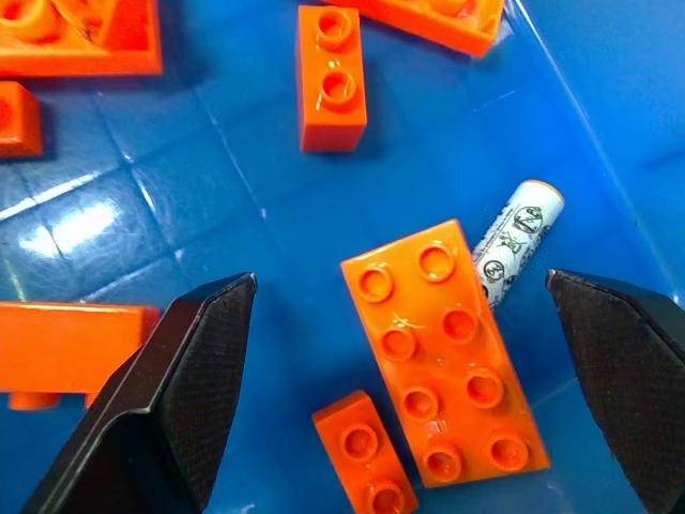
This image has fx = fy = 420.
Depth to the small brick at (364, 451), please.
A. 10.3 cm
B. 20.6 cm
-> A
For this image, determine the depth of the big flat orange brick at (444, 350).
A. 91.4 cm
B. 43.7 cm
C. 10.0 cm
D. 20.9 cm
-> C
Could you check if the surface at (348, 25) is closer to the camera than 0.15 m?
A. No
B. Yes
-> B
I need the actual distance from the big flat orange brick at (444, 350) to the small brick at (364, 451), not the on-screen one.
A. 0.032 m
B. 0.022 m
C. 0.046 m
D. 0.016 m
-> A
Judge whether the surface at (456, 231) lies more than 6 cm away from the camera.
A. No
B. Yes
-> B
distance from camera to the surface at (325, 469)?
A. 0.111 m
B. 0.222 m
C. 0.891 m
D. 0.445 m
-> A
